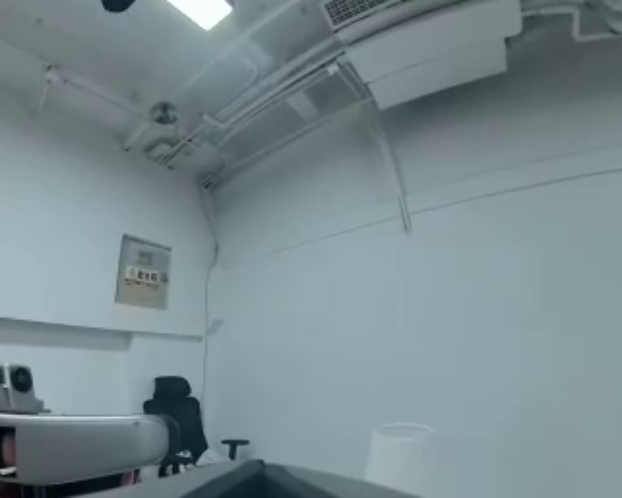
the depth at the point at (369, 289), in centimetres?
182.0
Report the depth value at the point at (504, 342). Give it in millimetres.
1340
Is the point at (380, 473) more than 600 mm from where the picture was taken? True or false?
false
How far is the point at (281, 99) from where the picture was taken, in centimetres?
212.6
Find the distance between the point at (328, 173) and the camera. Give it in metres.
2.285
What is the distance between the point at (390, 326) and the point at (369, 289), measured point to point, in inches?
10.6
